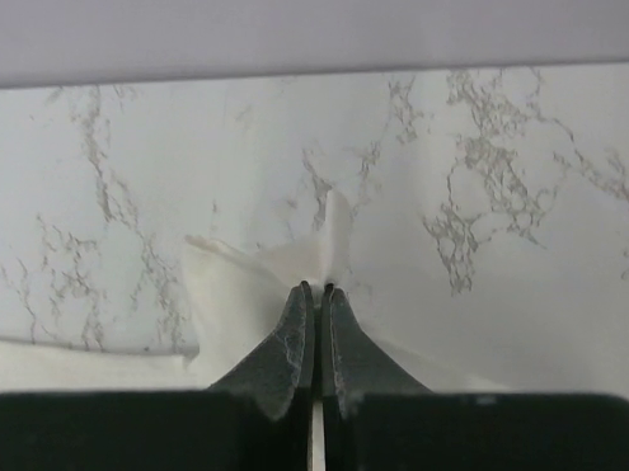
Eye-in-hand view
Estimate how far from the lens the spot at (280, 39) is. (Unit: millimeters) 296
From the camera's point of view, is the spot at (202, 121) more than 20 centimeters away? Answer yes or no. Yes
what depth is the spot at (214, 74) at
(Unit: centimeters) 34.2
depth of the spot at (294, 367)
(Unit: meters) 0.088
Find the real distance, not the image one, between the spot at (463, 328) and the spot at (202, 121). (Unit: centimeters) 21.1
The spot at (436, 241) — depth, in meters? 0.282
